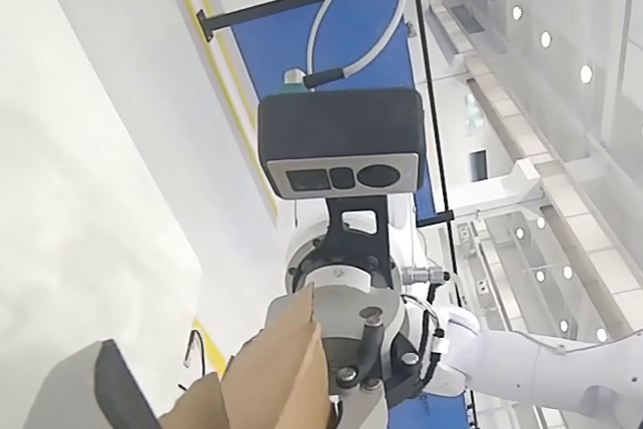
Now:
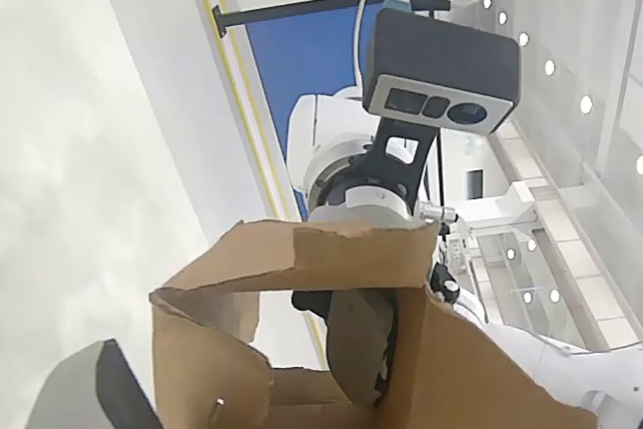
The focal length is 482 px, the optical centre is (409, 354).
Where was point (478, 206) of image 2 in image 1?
[483, 188]
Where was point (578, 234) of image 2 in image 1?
[587, 207]
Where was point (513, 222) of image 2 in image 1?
[520, 200]
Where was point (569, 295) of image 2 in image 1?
[582, 270]
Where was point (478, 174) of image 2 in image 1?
[481, 155]
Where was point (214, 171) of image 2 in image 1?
[213, 178]
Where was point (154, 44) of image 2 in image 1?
[142, 56]
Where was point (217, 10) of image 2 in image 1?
[202, 14]
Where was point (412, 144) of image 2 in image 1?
moved
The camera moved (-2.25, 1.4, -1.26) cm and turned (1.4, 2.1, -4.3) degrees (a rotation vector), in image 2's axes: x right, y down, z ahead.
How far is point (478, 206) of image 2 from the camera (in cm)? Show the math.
In image 1: (483, 188)
Lens distortion: small
Corrected for the turn = (483, 188) rotated by (-1.4, -2.1, 4.3) degrees = (476, 207)
Shift in x = 476 − 478 = -2 px, too small to triangulate
Estimated depth ≈ 698.2 cm
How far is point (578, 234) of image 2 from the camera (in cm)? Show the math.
In image 1: (587, 207)
Lens distortion: small
Corrected for the turn = (587, 207) rotated by (-1.4, -2.1, 4.3) degrees = (576, 234)
Shift in x = 576 − 578 = -2 px, too small to triangulate
Estimated depth ≈ 631.4 cm
